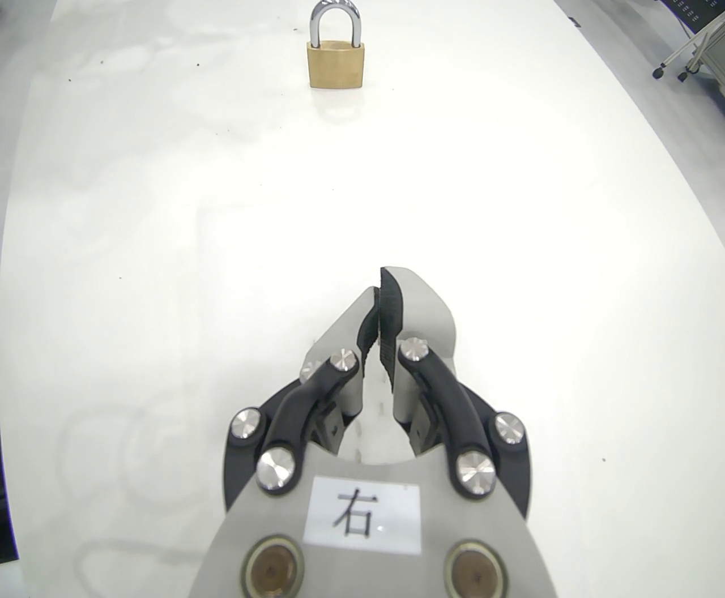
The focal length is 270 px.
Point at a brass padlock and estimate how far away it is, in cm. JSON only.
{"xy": [333, 63], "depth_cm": 20.9}
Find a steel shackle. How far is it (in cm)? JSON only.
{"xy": [313, 30], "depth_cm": 19.1}
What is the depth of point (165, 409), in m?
0.14
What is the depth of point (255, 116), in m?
0.21
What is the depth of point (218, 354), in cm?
15.6
